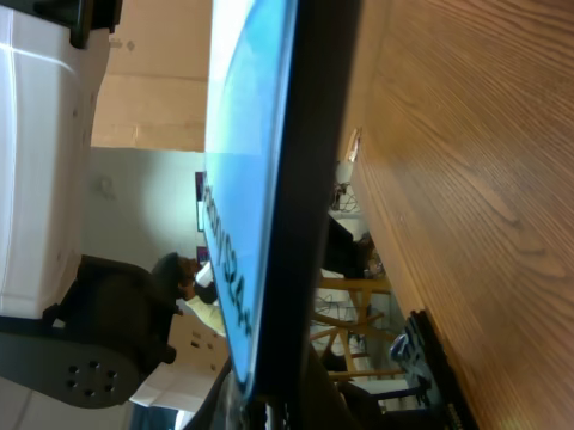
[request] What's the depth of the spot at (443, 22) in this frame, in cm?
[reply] Approximately 49.1 centimetres
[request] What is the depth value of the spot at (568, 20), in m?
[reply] Approximately 0.306 metres
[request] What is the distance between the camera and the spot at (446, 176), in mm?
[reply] Approximately 471 millimetres
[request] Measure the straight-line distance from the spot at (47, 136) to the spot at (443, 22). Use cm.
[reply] Approximately 48.1 centimetres
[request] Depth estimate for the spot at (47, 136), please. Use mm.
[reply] Approximately 204 millimetres
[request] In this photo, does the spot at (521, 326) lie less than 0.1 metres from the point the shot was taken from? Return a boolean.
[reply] False
